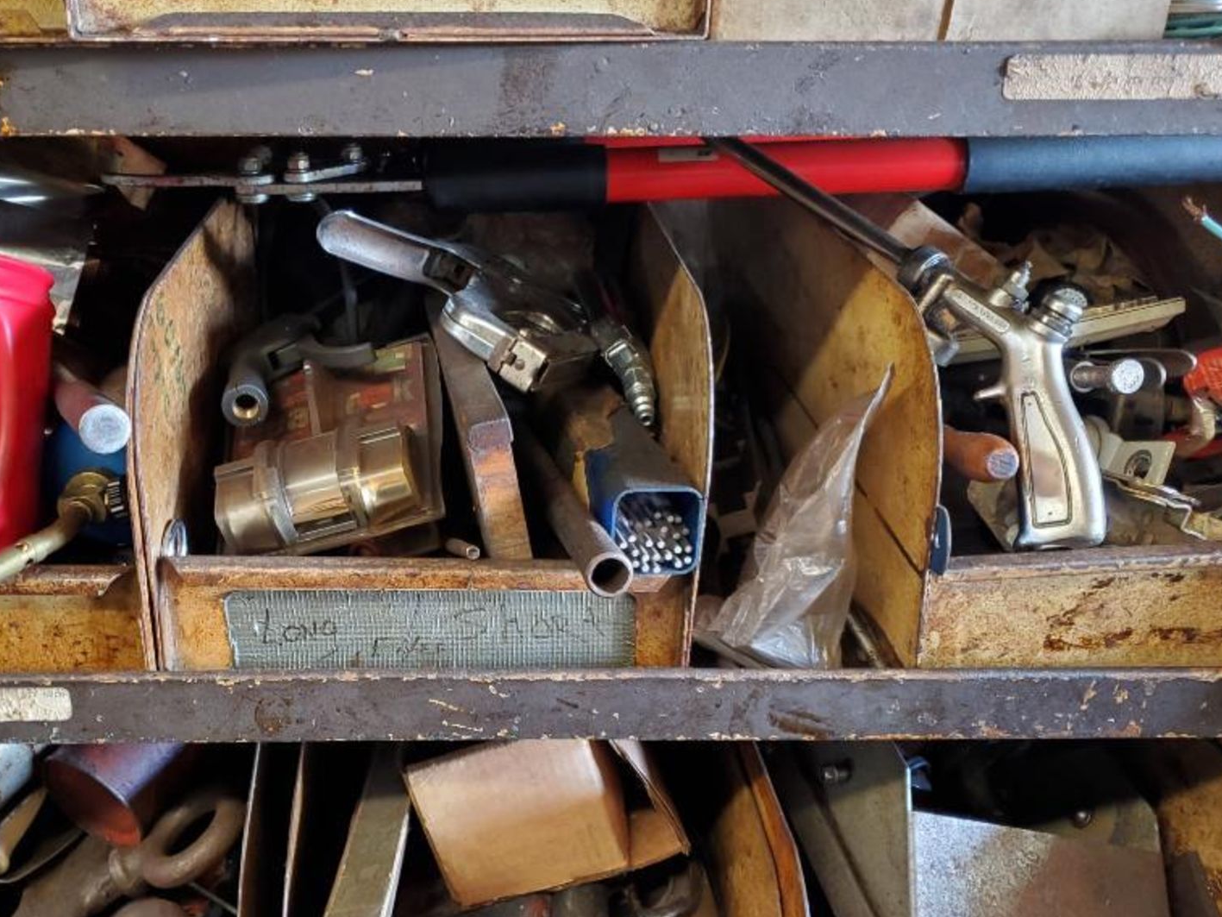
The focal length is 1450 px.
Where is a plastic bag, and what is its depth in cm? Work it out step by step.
Location: (802, 554)
Endpoints: (766, 663), (888, 368)
Apparent span = √((888 - 766)² + (663 - 368)²) = 319 px
Physical span ≈ 14.9 cm
Depth = focal length · physical span / apparent span = 1450 · 14.9 / 319 = 67.7 cm
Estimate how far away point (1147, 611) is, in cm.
66.1
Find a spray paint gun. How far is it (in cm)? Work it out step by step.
Location: (1018, 343)
Endpoints: (730, 138), (1104, 539)
Apparent span = √((1104 - 730)² + (539 - 138)²) = 548 px
Physical span ≈ 24.3 cm
Depth = focal length · physical span / apparent span = 1450 · 24.3 / 548 = 64.3 cm
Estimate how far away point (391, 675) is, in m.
0.67
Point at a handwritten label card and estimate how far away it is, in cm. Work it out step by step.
Location: (428, 631)
Endpoints: (226, 628), (633, 631)
Apparent span = √((633 - 226)² + (631 - 628)²) = 407 px
Physical span ≈ 18.7 cm
Depth = focal length · physical span / apparent span = 1450 · 18.7 / 407 = 66.6 cm
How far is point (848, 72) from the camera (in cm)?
57.6
